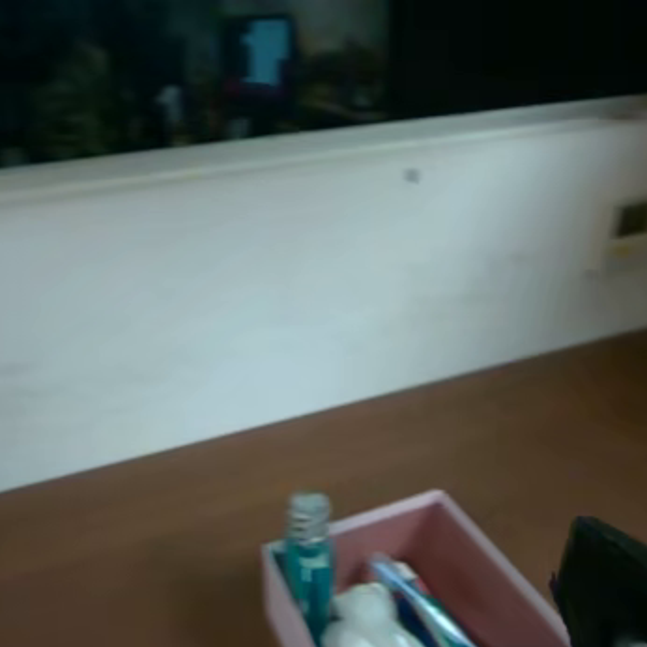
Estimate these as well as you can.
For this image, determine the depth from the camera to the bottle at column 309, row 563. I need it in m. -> Roughly 0.485 m
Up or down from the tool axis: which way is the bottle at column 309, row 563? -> Down
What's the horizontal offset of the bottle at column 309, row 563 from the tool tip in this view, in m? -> Right: 0.031 m
